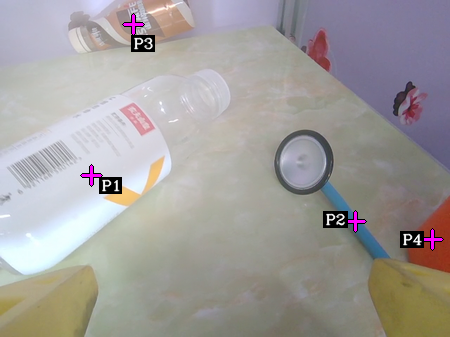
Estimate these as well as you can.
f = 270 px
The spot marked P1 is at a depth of 148 millimetres.
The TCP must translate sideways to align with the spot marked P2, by 80 millimetres to the right.
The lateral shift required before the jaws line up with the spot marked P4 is 111 millimetres to the right.
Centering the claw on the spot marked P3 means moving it 119 millimetres to the left and 94 millimetres up.
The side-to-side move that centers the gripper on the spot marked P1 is 75 millimetres to the left.
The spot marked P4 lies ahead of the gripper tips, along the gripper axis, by 50 millimetres.
